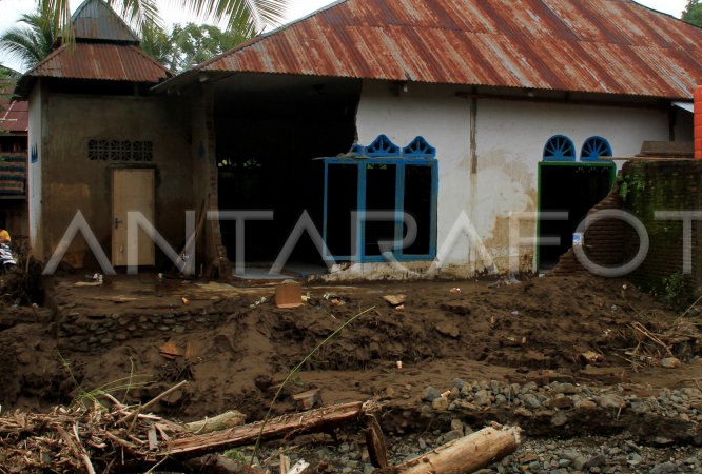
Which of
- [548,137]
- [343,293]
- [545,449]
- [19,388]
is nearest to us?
[545,449]

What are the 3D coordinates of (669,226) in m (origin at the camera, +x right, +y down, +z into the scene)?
(4.20, -0.13, 12.72)

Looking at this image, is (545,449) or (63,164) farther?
(63,164)

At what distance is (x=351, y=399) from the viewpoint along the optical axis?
384 inches

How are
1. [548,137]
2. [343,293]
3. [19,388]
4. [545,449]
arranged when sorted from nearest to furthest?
[545,449]
[19,388]
[343,293]
[548,137]

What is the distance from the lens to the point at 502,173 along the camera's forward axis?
1519 cm

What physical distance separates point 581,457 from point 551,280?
4398 millimetres

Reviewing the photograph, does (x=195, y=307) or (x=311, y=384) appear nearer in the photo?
(x=311, y=384)

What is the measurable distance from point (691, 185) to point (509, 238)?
3.62 meters

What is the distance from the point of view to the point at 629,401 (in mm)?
9332

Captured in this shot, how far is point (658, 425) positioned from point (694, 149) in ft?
20.3

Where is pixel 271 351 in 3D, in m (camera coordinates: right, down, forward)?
(-0.86, 1.24, 10.78)

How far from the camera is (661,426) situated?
9.01 metres

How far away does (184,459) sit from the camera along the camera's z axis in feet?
15.6

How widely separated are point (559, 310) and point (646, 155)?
3.52 metres

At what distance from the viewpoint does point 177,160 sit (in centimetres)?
1706

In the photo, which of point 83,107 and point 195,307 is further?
point 83,107

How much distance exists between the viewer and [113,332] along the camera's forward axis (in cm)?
1153

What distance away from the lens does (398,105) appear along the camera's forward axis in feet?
47.8

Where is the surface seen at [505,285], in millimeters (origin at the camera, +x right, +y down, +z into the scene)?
(2001, 635, 12652)

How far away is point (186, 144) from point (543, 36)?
6.34 m

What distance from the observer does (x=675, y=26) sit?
17924 mm

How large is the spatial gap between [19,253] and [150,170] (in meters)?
2.86
